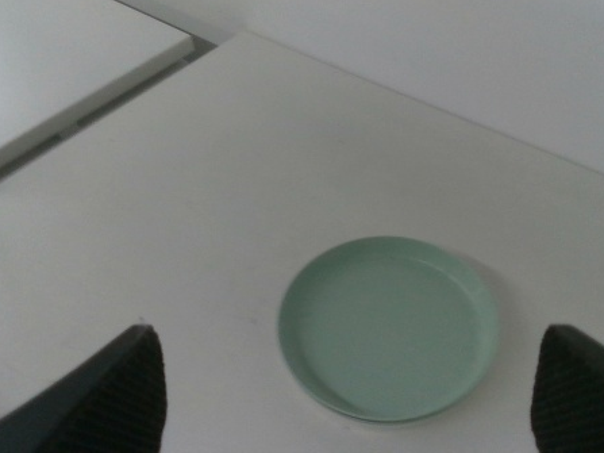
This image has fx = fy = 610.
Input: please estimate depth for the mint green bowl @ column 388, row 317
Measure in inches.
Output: 21.4 inches
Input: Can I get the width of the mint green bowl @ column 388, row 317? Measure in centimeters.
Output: 18.7 centimeters
